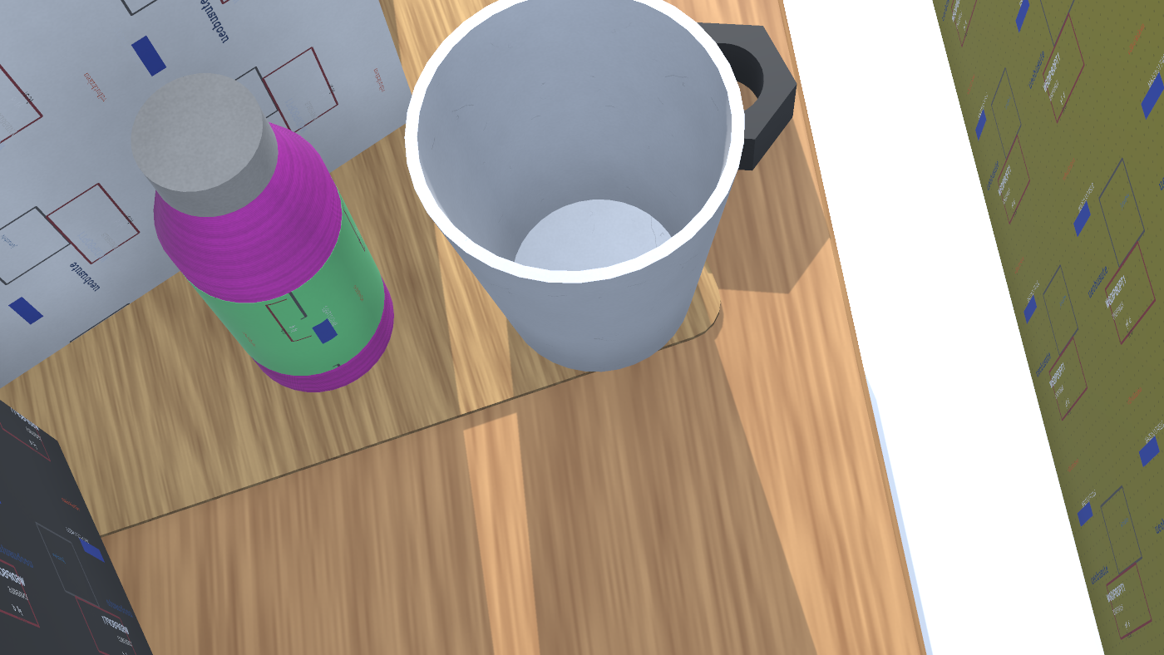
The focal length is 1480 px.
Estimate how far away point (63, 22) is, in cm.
33.7
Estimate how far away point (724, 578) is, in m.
0.406
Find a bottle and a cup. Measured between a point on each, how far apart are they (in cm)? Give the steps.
Bottle: at (262, 233), depth ≈ 34.7 cm
Cup: at (579, 167), depth ≈ 42.8 cm
Gap across the image ≈ 7.8 cm
Depth gap = 42.8 - 34.7 = 8.1 cm
Distance = sqrt(gap across the image^2 + depth gap^2) = sqrt(7.8^2 + 8.1^2) = 11.2 cm
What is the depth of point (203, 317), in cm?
44.3
